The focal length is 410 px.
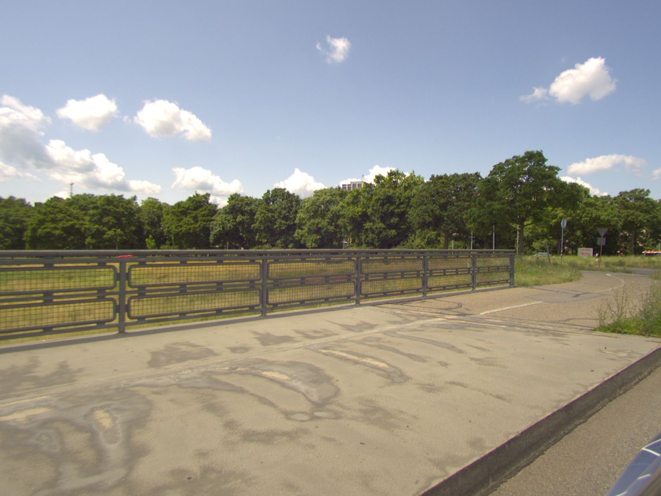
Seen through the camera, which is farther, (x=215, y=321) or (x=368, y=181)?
(x=368, y=181)

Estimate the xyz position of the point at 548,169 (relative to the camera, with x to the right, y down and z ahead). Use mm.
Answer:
(18852, -6545, 36111)

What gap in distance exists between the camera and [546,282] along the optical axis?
1386cm

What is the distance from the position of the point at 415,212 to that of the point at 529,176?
47.2ft

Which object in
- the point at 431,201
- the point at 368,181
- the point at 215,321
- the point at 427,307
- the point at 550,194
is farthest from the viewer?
the point at 368,181

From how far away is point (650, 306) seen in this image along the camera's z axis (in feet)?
21.1

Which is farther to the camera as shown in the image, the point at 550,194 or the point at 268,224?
the point at 268,224

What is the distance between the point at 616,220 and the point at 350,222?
4624 centimetres

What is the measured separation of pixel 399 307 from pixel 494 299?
2670 millimetres

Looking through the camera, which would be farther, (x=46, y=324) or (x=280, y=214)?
(x=280, y=214)

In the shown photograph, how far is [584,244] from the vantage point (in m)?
78.9

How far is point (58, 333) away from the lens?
2618 cm

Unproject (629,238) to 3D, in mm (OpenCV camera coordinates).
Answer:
(54871, -1656, 76946)

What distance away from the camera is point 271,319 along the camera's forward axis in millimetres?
15661

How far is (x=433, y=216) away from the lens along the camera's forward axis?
1924 inches

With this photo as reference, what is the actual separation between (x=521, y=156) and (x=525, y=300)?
34799 mm

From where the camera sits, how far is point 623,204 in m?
73.9

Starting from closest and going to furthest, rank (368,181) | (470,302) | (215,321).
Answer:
(470,302), (215,321), (368,181)

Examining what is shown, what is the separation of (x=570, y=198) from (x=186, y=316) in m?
33.6

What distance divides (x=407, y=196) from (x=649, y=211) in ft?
156

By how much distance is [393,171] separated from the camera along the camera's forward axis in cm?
5828

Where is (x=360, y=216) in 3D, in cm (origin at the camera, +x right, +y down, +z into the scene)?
(423, -430, 5834)

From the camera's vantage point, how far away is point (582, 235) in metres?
80.4
